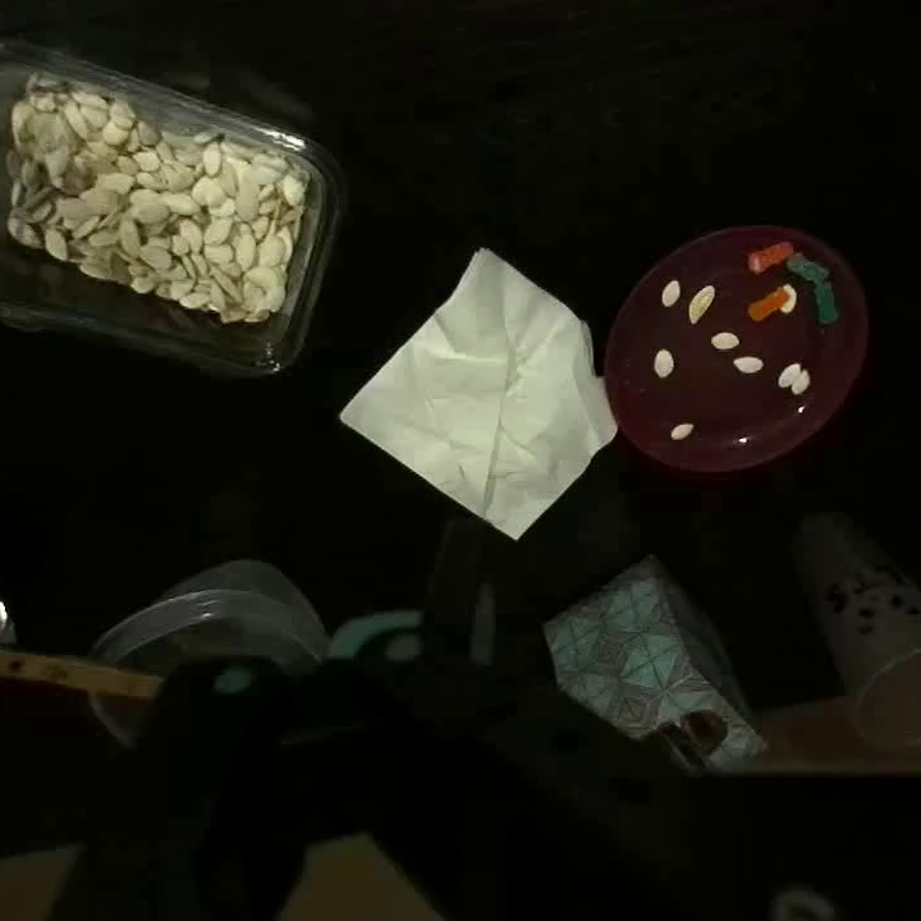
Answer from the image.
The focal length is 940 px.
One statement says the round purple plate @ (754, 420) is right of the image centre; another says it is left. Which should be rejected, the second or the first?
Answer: The second
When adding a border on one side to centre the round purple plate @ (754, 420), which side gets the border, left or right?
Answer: Right
